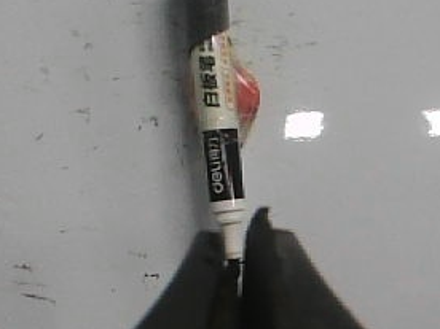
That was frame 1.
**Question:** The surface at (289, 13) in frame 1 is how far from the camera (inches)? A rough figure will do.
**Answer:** Looks like 13 inches.

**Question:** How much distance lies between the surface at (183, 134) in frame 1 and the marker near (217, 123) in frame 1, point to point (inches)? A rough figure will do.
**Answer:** I get 1 inch.

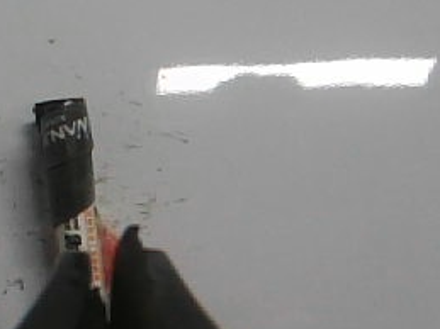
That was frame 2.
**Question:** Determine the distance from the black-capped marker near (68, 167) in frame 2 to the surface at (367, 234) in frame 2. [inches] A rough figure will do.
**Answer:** 5 inches

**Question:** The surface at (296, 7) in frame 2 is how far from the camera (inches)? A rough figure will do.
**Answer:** The depth is 14 inches.

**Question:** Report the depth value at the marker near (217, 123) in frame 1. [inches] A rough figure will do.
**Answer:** Roughly 12 inches from the viewpoint.

